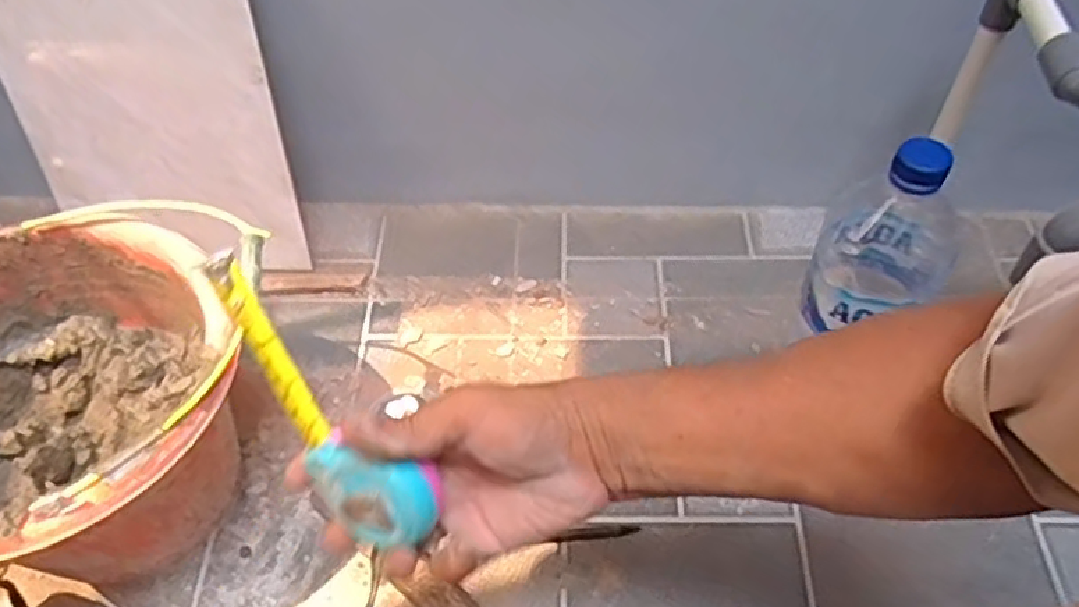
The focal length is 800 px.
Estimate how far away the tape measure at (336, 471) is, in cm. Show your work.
Opposite edges: (212, 276), (438, 520)
True size ~ 17.4 cm
Size in pixels = sqrt((438 - 212)**2 + (520 - 276)**2) = 333 px
Depth = focal length * true size / size in pixels = 800 * 17.4 / 333 = 41.8 cm
